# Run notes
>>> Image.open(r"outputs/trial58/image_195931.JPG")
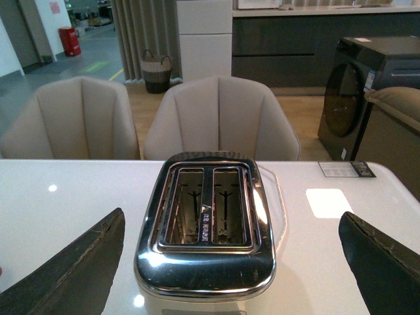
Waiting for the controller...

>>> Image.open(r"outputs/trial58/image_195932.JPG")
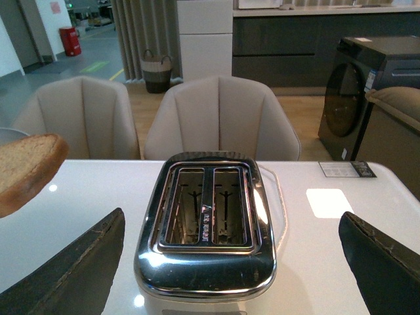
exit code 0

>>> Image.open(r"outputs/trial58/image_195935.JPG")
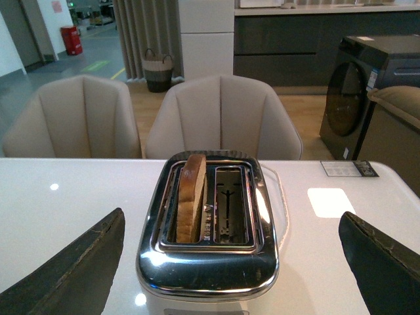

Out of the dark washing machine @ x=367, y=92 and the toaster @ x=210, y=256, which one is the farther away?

The dark washing machine.

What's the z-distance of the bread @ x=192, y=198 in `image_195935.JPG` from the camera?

298 mm.

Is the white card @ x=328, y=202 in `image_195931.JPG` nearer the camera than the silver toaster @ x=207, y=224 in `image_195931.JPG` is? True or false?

False.

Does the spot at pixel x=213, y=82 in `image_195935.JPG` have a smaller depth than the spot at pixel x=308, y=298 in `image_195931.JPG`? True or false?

False.

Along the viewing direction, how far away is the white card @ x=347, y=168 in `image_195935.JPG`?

729 mm.

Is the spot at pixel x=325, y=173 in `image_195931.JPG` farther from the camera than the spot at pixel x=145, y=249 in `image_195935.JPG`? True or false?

True.

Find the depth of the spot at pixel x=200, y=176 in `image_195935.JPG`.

328 mm.

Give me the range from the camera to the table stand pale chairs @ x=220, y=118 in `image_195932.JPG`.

911 mm.

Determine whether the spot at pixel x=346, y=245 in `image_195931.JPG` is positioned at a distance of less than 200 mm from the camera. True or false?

True.

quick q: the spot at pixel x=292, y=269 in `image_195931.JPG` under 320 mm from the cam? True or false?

False.

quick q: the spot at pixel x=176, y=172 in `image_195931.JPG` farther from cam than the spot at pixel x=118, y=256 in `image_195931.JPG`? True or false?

True.

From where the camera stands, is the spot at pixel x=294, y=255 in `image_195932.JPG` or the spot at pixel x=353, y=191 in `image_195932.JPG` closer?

The spot at pixel x=294, y=255 in `image_195932.JPG`.

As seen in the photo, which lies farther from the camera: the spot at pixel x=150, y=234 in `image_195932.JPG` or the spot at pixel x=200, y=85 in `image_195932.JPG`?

The spot at pixel x=200, y=85 in `image_195932.JPG`.

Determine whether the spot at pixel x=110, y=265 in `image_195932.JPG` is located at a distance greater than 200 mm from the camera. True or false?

False.

